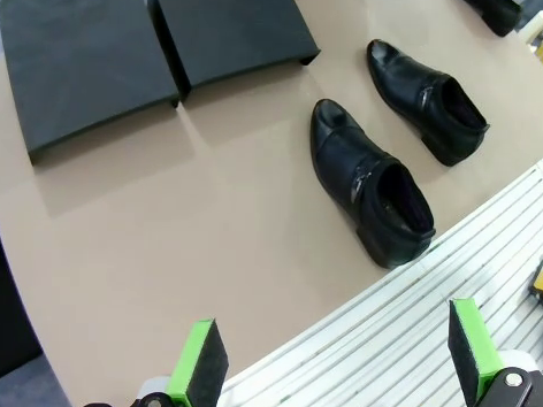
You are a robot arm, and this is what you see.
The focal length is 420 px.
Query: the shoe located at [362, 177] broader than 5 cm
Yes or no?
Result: yes
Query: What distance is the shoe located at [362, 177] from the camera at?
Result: 52.7 cm
